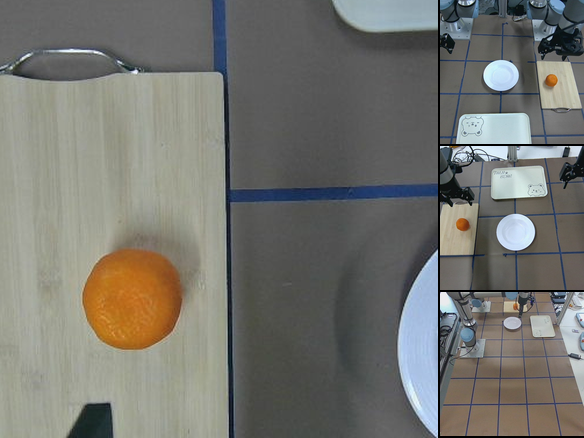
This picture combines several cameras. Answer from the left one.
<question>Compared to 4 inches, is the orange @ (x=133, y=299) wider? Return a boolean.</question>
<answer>False</answer>
